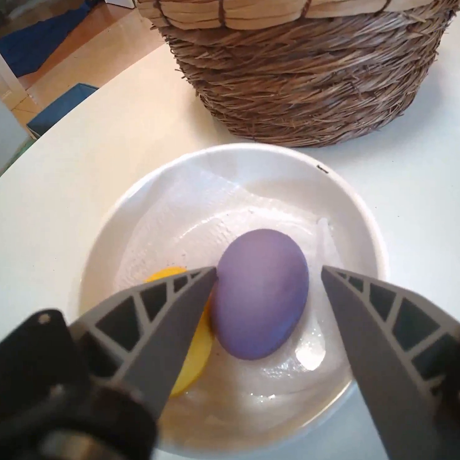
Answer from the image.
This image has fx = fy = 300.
**I'd like to know the width of the purple easter egg. In millimeters, please. Roughly is fine. Just the number.**
38

**Which of the low white bowl and the purple easter egg is at the greater distance from the camera?**
low white bowl

**Say how far the purple easter egg at (261, 302) is from the low white bowl at (345, 208). In millimeters, please. Roughly is fine. Just the number.**
60

